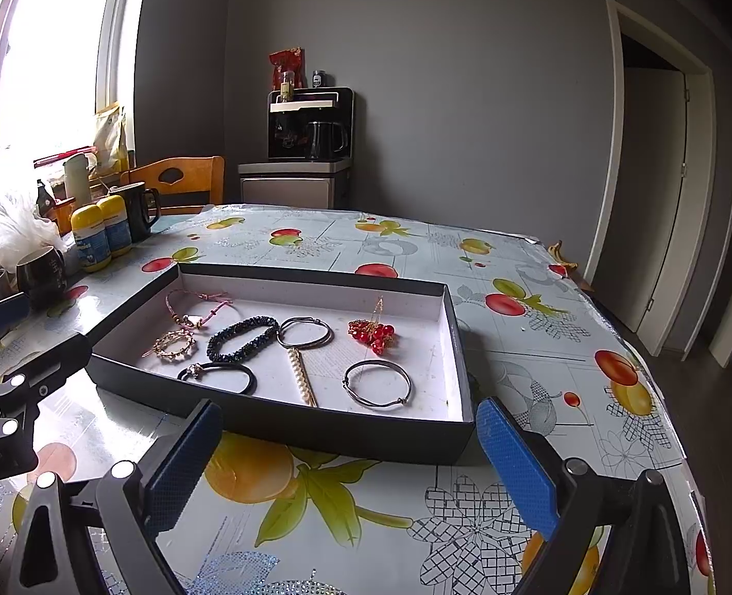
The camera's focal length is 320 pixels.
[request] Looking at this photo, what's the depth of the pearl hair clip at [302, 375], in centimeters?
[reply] 22.5 cm.
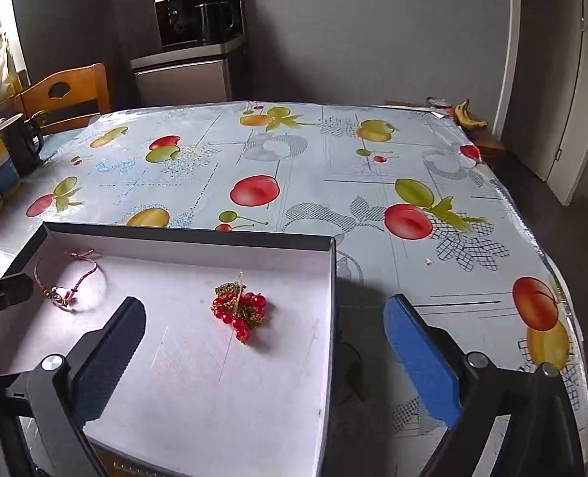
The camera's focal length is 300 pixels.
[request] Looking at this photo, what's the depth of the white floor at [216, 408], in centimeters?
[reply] 15.9 cm.
